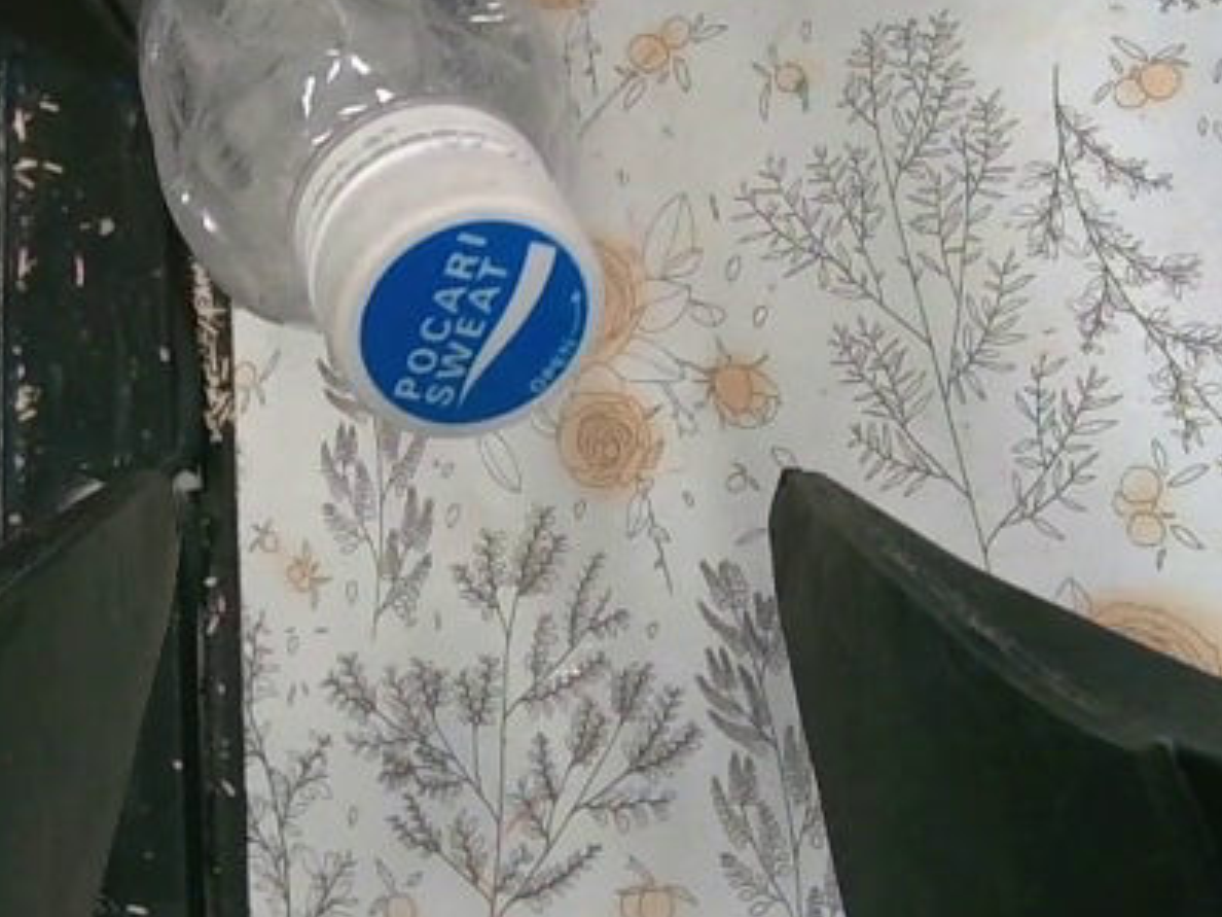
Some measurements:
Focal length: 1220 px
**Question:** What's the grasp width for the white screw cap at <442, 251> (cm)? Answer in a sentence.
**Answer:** Measured across, the white screw cap at <442, 251> comes to 2.8 cm.

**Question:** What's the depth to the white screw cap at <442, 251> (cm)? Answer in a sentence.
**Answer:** In camera coordinates, the white screw cap at <442, 251> has a depth of 11.9 cm.

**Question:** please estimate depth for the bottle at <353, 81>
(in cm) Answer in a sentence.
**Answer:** The camera sees the bottle at <353, 81> at a depth of 14.4 cm.

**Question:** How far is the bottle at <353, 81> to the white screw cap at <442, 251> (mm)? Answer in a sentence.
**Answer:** The distance from the bottle at <353, 81> to the white screw cap at <442, 251> is 35 mm.

